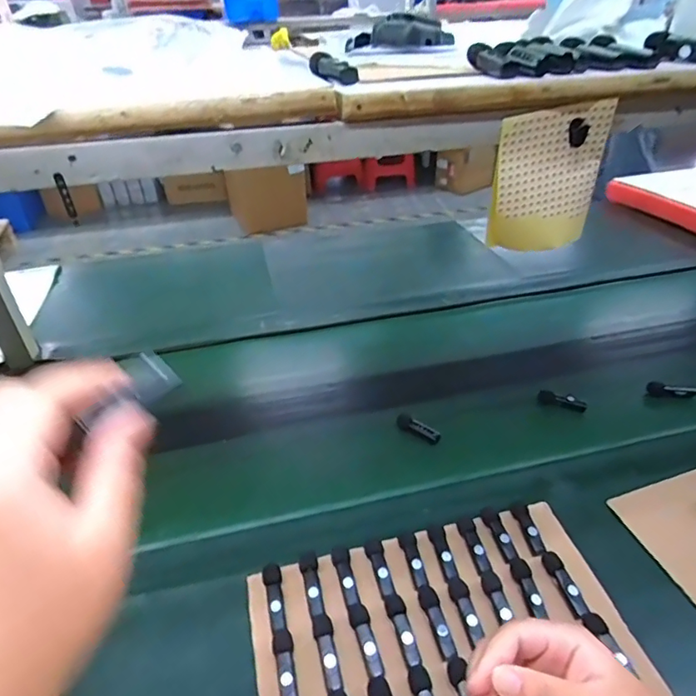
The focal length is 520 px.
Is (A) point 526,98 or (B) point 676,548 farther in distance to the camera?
(B) point 676,548

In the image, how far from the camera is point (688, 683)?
1.507 feet

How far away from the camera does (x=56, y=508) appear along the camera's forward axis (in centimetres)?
19.1

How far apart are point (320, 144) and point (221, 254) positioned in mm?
1056

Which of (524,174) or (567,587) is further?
(567,587)

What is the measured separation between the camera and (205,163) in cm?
37.4

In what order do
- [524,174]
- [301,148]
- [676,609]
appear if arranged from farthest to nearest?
[676,609], [524,174], [301,148]

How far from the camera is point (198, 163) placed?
1.223ft

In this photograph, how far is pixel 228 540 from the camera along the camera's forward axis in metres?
0.58

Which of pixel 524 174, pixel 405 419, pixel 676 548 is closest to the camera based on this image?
pixel 524 174

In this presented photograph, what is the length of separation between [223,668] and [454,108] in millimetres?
531

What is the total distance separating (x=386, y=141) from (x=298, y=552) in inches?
17.09

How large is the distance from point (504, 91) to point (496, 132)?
0.03 m

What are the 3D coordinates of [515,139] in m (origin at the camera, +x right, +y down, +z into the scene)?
(0.135, -0.168, 0.419)

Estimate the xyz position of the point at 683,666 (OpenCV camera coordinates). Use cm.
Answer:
(30.1, 28.6, 46.9)

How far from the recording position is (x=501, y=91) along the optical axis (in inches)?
15.31

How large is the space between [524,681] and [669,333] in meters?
0.84

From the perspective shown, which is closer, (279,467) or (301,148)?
(301,148)

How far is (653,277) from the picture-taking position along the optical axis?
1049 millimetres

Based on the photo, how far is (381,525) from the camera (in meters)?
0.60

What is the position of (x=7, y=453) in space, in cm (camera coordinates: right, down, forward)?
(-12.2, 3.8, 18.7)

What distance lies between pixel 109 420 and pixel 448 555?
427 millimetres

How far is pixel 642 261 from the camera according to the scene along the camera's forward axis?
48.55 inches
